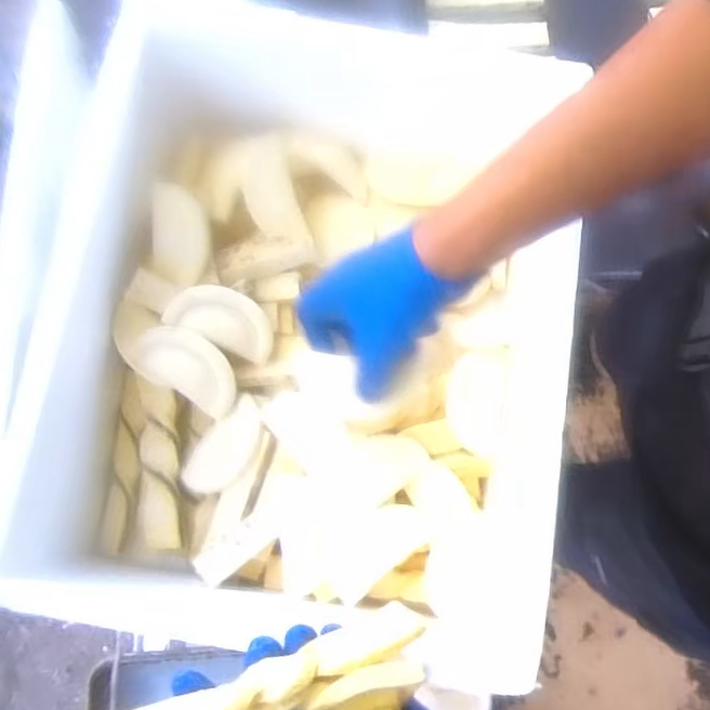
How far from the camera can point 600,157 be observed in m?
0.34

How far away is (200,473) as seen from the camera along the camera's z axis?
0.50 m

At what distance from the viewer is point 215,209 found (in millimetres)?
541

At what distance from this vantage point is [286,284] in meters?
0.54

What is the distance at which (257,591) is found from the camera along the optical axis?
1.419 ft

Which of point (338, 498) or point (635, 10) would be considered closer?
point (338, 498)

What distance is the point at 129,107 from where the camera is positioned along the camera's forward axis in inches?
21.28

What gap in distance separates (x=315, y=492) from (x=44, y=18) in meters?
0.42

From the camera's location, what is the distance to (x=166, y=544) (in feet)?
1.61

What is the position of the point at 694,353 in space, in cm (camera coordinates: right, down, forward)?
(17.7, -0.1, 33.5)

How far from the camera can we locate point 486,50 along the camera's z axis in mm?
617

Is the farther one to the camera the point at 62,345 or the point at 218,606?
the point at 62,345

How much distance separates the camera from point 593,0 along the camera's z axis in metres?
0.62

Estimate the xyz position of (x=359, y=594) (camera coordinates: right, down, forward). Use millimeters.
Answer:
(3, 166, 445)

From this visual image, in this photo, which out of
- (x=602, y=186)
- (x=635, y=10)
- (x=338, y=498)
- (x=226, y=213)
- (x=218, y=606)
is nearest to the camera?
(x=602, y=186)

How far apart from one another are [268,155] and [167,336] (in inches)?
7.15

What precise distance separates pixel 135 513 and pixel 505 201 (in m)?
0.35

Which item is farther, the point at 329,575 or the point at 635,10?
the point at 635,10

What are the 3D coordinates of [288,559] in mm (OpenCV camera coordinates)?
(-47, 144, 455)

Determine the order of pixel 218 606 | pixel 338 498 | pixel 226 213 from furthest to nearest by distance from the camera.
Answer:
pixel 226 213, pixel 338 498, pixel 218 606

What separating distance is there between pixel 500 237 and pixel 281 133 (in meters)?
0.27

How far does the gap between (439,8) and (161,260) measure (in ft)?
1.21

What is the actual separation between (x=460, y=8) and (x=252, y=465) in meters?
0.47
